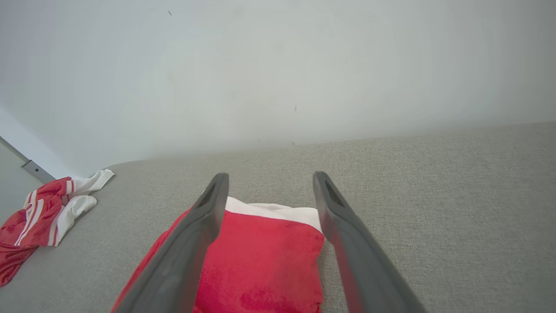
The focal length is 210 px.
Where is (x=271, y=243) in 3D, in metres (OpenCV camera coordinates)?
(-0.007, 0.060, 0.180)

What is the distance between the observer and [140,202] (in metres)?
0.37

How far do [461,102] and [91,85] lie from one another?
2.941ft

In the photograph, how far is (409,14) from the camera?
1.043 feet

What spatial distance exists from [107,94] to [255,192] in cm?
58.5

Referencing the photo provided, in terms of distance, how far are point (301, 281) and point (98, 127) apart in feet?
2.75

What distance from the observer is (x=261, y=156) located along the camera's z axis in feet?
1.25

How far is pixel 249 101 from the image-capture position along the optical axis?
485 mm

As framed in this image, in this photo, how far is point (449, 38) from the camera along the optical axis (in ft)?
1.06

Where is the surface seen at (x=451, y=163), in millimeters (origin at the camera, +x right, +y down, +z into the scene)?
(199, -11, 242)

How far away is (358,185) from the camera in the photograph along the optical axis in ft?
0.84

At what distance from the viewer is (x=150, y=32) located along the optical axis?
17.23 inches

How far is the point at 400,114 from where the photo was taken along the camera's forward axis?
0.42 m

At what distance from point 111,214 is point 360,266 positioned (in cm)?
45.6

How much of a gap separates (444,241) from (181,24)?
54.6cm

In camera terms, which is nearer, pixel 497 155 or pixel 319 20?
pixel 497 155

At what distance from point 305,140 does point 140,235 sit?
1.248ft

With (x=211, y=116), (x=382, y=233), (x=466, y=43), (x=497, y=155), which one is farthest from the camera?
(x=211, y=116)

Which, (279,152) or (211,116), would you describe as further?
(211,116)

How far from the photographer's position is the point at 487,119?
1.248 feet

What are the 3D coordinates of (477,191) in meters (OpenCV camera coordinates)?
(0.198, 0.019, 0.206)

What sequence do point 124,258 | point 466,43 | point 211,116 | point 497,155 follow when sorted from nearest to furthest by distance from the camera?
1. point 497,155
2. point 124,258
3. point 466,43
4. point 211,116

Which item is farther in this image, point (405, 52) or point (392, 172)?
point (405, 52)
